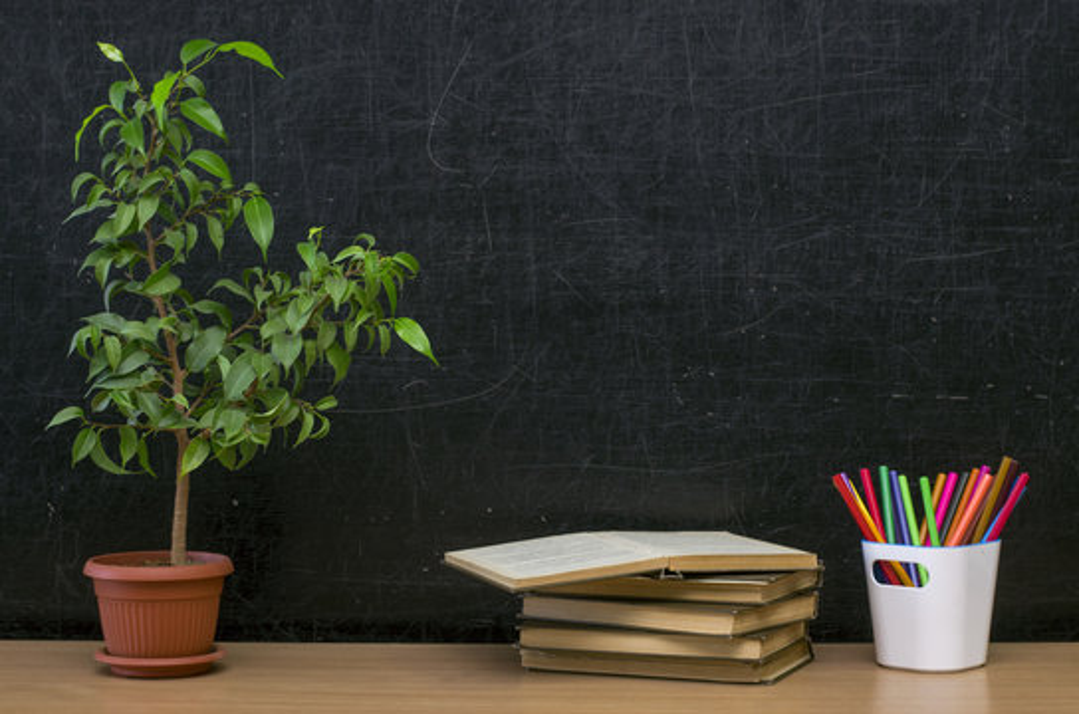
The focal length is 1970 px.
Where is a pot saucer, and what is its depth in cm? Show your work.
Position in the image: (159, 663)
Endpoints: (96, 659), (223, 655)
Apparent size = √((223 − 96)² + (659 − 655)²) = 127 px
Actual size ≈ 9.8 cm
Depth = focal length × actual size / apparent size = 1970 × 9.8 / 127 = 152.0 cm
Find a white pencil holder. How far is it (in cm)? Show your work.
Position in the image: (933, 607)
Endpoints: (879, 663), (996, 542)
Apparent size = √((996 − 879)² + (663 − 542)²) = 168 px
Actual size ≈ 13.2 cm
Depth = focal length × actual size / apparent size = 1970 × 13.2 / 168 = 154.8 cm
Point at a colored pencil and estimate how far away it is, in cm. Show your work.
Position in the image: (863, 524)
Endpoints: (836, 475), (899, 582)
Apparent size = √((899 − 836)² + (582 − 475)²) = 124 px
Actual size ≈ 10.0 cm
Depth = focal length × actual size / apparent size = 1970 × 10.0 / 124 = 158.9 cm
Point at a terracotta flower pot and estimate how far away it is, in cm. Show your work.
Position in the image: (157, 611)
Endpoints: (84, 572), (223, 653)
Apparent size = √((223 − 84)² + (653 − 572)²) = 161 px
Actual size ≈ 12.4 cm
Depth = focal length × actual size / apparent size = 1970 × 12.4 / 161 = 151.7 cm
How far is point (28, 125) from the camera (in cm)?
168.9
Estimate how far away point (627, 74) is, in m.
1.69
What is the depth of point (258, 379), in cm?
150.0
